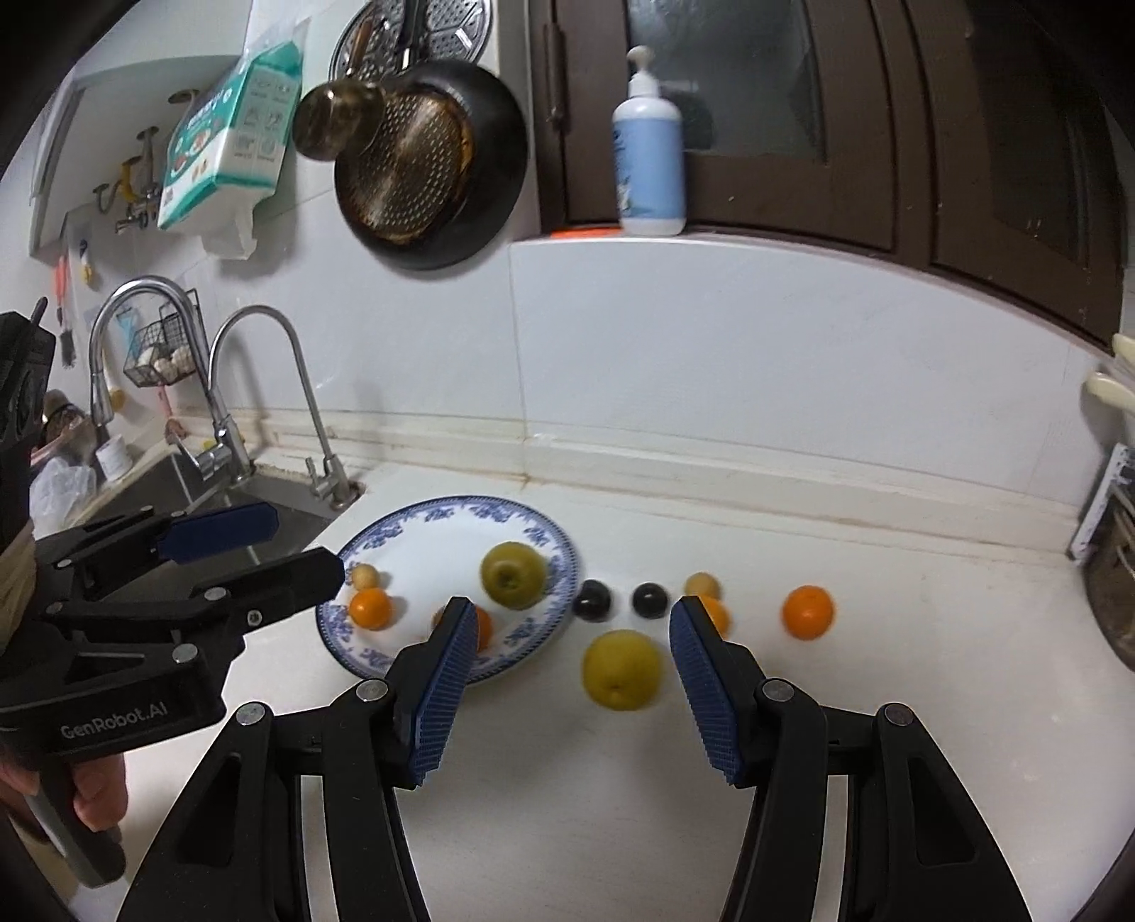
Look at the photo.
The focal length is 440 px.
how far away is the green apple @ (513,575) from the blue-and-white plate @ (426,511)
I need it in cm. 15.7 centimetres
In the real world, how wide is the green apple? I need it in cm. 4.8 centimetres
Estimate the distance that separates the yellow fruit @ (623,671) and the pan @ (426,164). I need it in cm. 41.9 centimetres
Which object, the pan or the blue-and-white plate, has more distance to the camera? the blue-and-white plate
